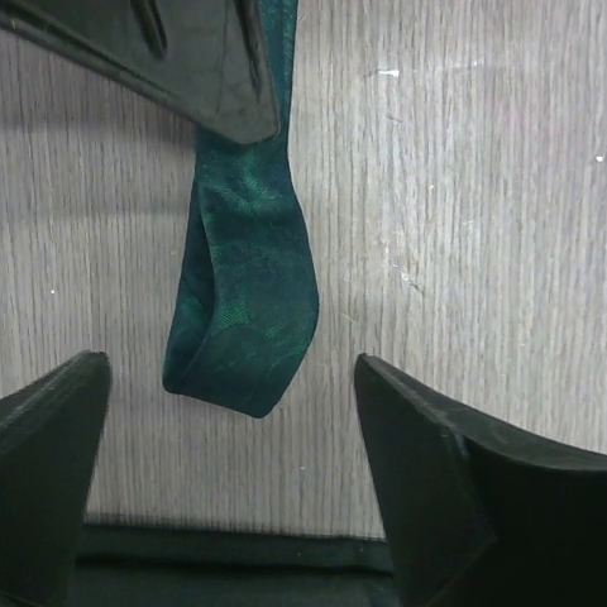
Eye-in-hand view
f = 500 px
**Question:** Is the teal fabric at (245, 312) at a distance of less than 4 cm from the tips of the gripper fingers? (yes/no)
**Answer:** yes

